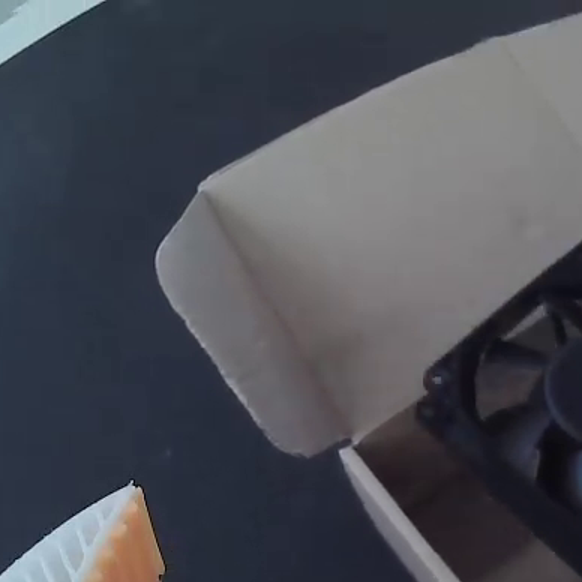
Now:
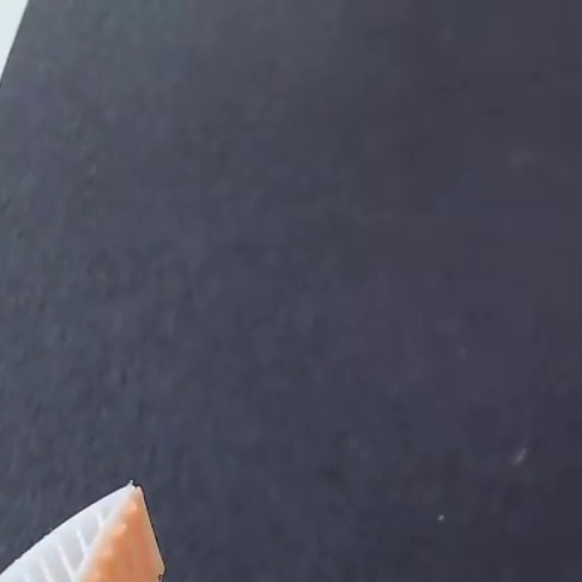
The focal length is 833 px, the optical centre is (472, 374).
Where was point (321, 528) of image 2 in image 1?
hidden
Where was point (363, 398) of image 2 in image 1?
[74, 453]
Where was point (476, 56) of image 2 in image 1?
[104, 218]
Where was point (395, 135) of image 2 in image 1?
[63, 289]
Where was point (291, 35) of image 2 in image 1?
out of view
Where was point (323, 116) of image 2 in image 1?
[20, 291]
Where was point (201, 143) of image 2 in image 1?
out of view
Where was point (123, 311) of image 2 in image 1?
out of view
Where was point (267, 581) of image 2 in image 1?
hidden
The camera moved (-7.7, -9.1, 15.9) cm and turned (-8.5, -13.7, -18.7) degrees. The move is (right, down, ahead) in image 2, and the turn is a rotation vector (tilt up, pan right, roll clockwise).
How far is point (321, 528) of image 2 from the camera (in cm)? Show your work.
Match in image 1: hidden, so can't triangulate
Depth by eye ~ 30.1 cm
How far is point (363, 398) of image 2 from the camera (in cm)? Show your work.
Match in image 1: (74, 453)
Lens distortion: too large to triangulate
Depth by eye ~ 32.3 cm
